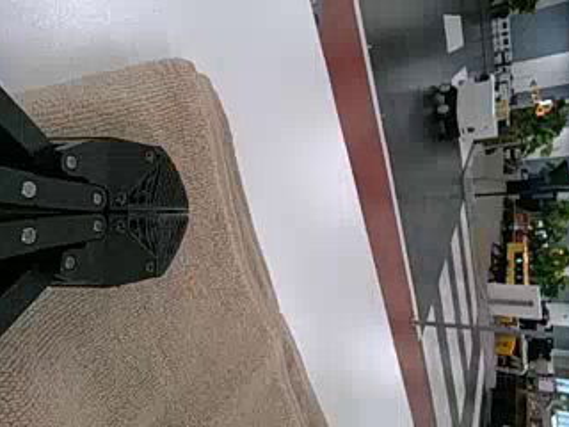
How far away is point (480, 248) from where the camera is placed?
702.6cm

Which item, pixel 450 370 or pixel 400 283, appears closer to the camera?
pixel 400 283

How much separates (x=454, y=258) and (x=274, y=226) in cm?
539.7

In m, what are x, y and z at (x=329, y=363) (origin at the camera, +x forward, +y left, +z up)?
(0.399, -0.048, -0.157)

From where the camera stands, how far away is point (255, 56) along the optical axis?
32.0cm

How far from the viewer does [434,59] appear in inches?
189.07

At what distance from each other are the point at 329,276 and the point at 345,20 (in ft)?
8.269

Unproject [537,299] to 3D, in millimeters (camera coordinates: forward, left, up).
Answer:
(6282, -4385, -1498)

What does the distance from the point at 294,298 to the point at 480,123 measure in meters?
4.810

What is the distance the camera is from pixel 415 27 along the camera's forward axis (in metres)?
4.023

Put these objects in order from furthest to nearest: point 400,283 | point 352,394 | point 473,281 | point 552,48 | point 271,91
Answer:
1. point 552,48
2. point 473,281
3. point 400,283
4. point 352,394
5. point 271,91

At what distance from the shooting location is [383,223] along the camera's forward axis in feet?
9.626

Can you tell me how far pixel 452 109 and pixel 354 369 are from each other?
4814 mm

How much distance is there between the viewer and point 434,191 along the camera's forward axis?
4.454m

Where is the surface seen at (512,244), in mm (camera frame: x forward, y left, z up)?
(8019, -5011, -685)

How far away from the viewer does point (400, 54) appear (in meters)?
3.552

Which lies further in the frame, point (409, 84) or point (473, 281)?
point (473, 281)

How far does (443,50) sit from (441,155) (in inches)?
66.44

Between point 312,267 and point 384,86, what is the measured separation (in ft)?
10.040

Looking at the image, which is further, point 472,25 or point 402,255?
point 472,25

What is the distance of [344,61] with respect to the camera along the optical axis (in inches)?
96.86

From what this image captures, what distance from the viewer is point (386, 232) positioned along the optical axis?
3004 millimetres

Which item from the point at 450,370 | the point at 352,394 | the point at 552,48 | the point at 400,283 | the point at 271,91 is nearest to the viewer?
the point at 271,91
